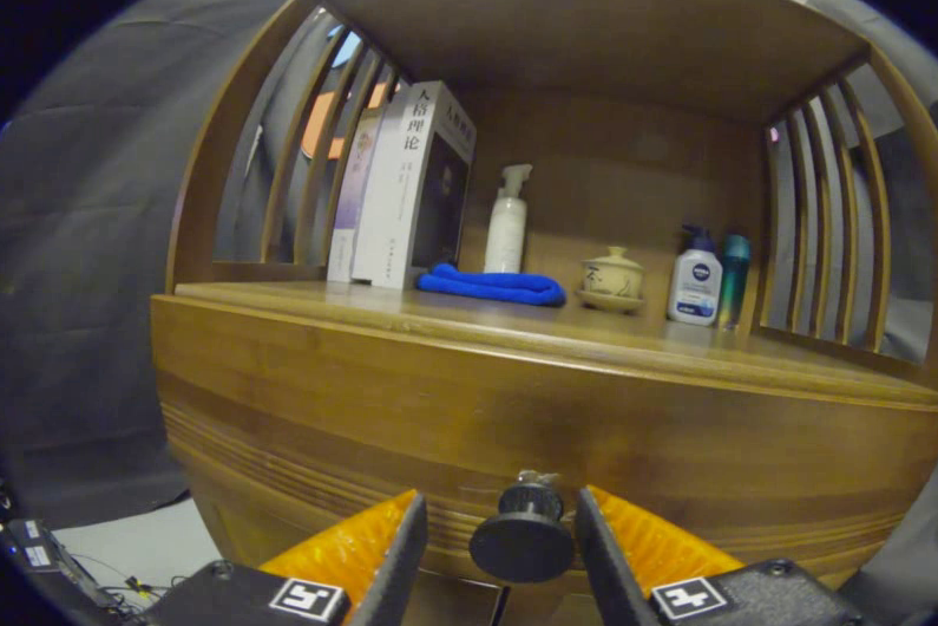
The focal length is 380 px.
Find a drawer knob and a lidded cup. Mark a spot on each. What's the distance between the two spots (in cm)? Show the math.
Drawer knob: at (523, 534), depth ≈ 10.7 cm
Lidded cup: at (612, 274), depth ≈ 40.4 cm
Difference across the image ≈ 19.4 cm
Depth difference = 40.4 - 10.7 = 29.7 cm
Distance = √(difference across the image² + depth difference²) = √(19.4² + 29.7²) = 35.5 cm
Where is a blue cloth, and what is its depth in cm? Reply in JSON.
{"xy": [492, 286], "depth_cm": 35.0}
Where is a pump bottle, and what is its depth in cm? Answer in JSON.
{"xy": [507, 220], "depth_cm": 44.4}
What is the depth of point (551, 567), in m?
0.107
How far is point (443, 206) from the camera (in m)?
0.412
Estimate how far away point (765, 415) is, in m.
0.122
